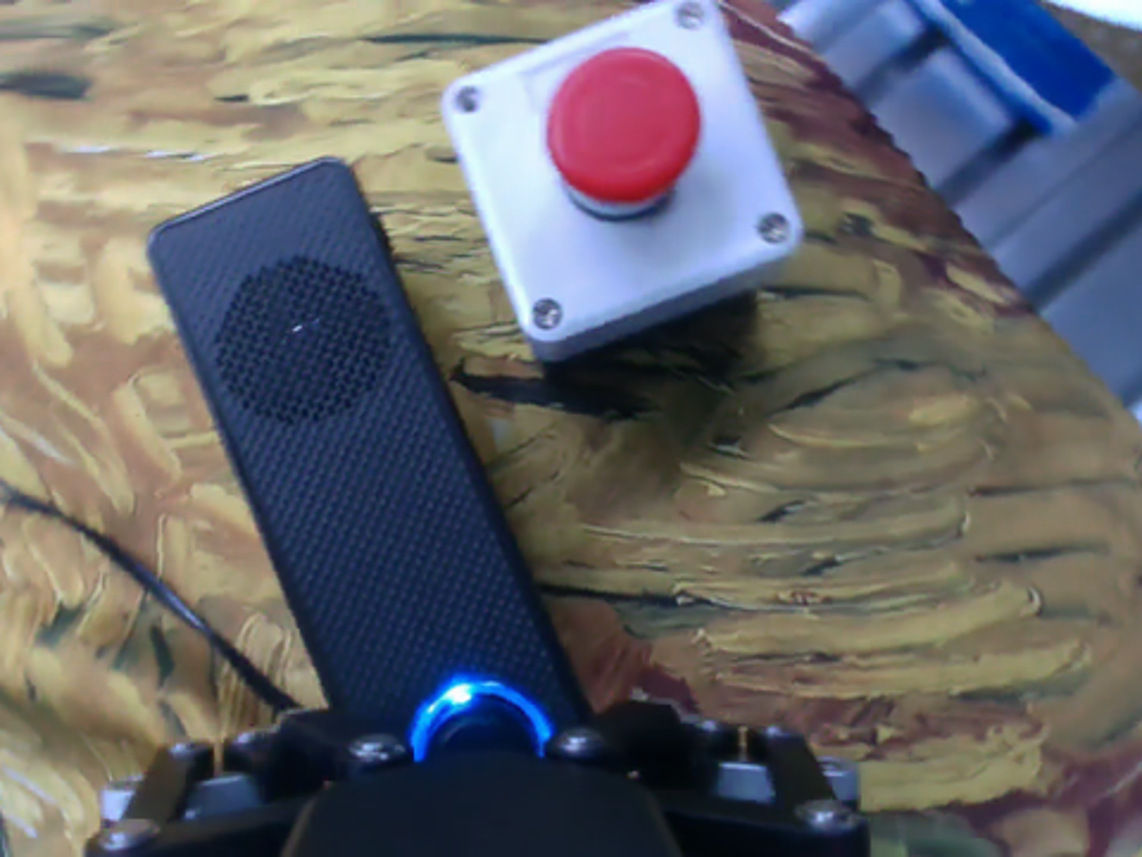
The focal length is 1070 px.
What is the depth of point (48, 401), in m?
0.33
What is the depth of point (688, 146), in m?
0.23
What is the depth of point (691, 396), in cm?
31.9
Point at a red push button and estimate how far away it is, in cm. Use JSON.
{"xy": [624, 115], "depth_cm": 23.0}
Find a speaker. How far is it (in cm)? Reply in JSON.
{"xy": [377, 510], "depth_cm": 27.1}
